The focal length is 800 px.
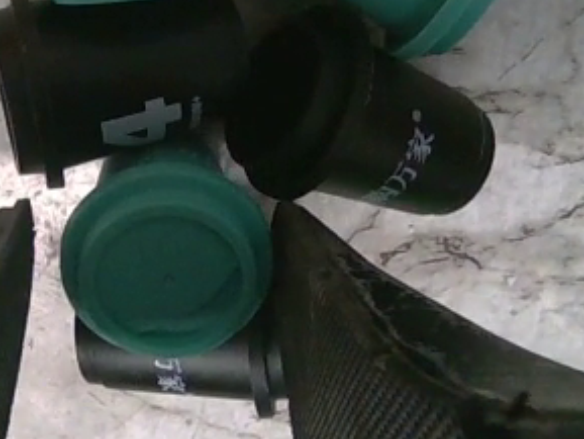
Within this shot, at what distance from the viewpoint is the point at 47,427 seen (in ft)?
0.649

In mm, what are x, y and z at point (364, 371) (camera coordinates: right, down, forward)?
(7, 15, 84)

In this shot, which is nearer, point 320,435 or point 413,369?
point 413,369

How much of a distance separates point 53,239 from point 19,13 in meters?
0.062

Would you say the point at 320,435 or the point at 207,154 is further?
the point at 207,154

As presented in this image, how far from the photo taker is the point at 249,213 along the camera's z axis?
135 millimetres

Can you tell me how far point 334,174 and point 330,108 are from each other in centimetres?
1.3

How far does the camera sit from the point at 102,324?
13.6 cm

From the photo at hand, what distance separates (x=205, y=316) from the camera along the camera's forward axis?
0.459ft

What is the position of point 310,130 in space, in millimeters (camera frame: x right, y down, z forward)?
(3, -15, 137)

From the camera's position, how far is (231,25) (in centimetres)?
13.5

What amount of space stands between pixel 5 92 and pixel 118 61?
0.064ft

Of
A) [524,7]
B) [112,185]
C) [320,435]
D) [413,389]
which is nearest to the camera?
[413,389]

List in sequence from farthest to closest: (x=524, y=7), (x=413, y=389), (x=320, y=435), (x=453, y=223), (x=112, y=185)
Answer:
(x=453, y=223) → (x=524, y=7) → (x=112, y=185) → (x=320, y=435) → (x=413, y=389)

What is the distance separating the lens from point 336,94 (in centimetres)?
13.7

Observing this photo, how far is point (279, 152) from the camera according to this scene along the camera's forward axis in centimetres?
13.9

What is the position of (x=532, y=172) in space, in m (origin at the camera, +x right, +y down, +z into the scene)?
(0.053, -0.011, 0.186)

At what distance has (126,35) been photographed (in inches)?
5.02

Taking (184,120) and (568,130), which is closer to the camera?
(184,120)

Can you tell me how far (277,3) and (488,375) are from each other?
0.323ft

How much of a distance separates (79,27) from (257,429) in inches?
4.77

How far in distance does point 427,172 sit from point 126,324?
0.060 m

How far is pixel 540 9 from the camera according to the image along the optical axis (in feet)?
0.550
